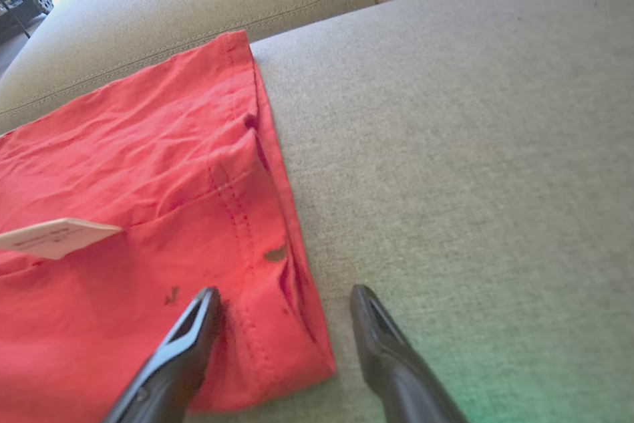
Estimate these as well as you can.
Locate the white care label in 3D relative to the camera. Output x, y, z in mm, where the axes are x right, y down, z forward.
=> (-88, 0, 127)
